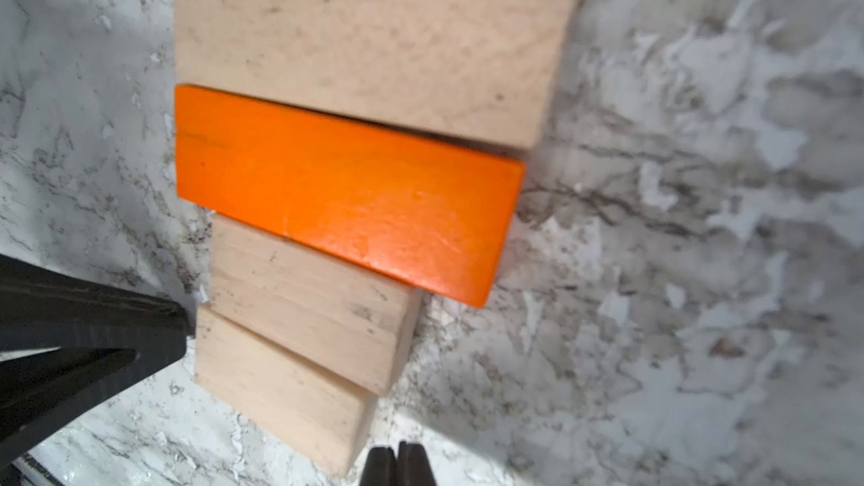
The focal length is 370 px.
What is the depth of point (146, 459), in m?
0.18
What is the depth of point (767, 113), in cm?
6.2
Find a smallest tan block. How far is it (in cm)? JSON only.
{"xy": [315, 409], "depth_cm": 10.0}
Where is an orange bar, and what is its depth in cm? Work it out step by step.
Pixel: (400, 202)
Opposite edges: (320, 249), (352, 121)
Span in pixels = sqrt((352 - 320)^2 + (249 - 121)^2) = 132 px
True span: about 2.8 cm
Depth = focal length * true span / span in pixels = 370 * 2.8 / 132 = 7.8 cm
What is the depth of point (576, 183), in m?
0.08
